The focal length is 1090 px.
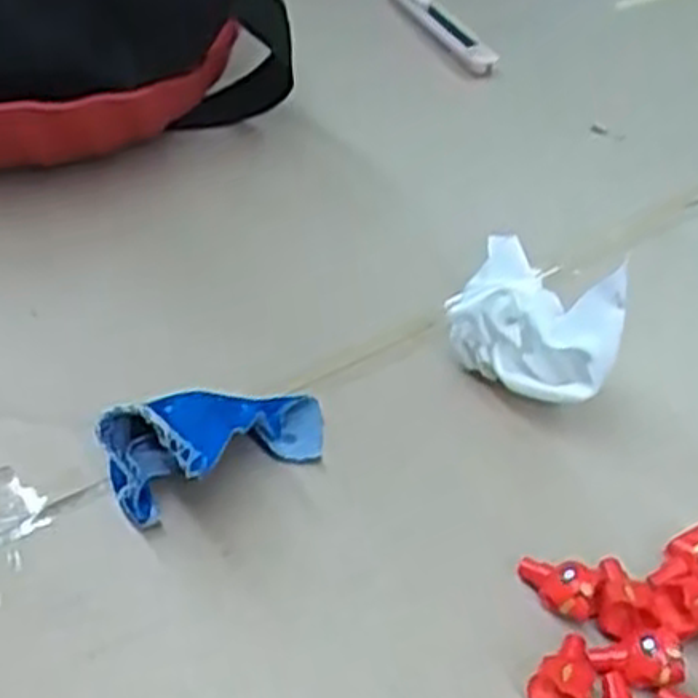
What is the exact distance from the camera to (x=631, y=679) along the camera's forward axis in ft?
0.984

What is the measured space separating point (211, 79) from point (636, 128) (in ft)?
0.681

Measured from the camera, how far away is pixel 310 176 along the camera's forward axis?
49.4 centimetres

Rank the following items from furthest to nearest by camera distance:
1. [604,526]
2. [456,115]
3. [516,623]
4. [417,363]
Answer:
[456,115] → [417,363] → [604,526] → [516,623]

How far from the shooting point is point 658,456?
0.376m

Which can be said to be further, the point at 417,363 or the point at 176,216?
the point at 176,216

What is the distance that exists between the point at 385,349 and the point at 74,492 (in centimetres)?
12.9

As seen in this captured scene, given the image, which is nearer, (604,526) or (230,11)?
(604,526)

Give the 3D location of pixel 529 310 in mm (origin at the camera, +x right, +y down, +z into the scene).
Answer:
(62, -13, 376)

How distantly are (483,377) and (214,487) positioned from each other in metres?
0.106

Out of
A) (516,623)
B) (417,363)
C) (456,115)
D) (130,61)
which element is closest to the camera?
(516,623)

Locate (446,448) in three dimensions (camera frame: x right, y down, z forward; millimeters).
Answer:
(34, 34, 376)

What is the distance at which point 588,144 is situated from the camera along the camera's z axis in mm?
524

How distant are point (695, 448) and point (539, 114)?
0.222 m

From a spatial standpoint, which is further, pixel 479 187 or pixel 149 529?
pixel 479 187

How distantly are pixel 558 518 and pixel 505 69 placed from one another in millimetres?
301

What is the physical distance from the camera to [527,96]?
0.556 m

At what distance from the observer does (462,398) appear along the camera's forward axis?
1.282ft

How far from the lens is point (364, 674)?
1.013 feet

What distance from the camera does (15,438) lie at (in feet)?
1.244

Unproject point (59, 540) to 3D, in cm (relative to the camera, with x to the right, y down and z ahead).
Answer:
(-9.4, 6.2, 34.9)

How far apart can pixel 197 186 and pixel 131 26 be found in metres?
0.074

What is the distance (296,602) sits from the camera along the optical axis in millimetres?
327
